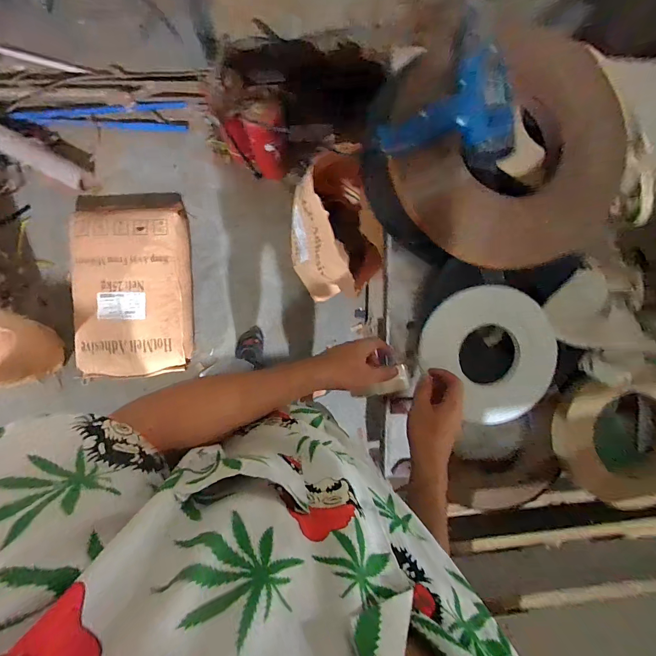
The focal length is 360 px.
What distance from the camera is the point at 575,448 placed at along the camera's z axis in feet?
2.185

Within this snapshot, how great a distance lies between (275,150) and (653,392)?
1.224 meters

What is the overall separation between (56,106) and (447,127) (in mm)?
1608

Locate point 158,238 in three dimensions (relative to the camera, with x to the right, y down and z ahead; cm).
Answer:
(-64.3, -34.1, 136.9)

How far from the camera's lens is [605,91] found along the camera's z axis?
25.43 inches

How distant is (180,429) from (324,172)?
3.003 feet

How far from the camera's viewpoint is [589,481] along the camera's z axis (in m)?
0.661

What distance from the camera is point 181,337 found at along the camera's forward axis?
1402 mm

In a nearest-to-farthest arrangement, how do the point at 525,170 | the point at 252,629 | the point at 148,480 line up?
the point at 252,629, the point at 148,480, the point at 525,170

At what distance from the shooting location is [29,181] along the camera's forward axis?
4.661 ft

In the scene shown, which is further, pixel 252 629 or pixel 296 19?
pixel 296 19

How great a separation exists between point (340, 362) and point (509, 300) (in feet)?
1.072

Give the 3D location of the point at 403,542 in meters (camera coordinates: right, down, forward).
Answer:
(0.063, 0.179, 0.301)

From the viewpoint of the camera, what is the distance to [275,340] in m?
1.499

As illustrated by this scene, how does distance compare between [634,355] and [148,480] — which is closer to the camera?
[148,480]

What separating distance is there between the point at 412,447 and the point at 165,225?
1255mm

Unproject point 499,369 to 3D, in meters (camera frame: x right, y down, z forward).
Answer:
(0.317, 0.077, 0.666)

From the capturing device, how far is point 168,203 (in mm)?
1428

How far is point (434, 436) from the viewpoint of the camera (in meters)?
0.522

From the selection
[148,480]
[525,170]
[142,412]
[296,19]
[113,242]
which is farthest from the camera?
[113,242]

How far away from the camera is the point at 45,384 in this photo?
1.426 meters

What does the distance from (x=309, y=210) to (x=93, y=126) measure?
1.115 m

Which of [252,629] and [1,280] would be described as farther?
[1,280]
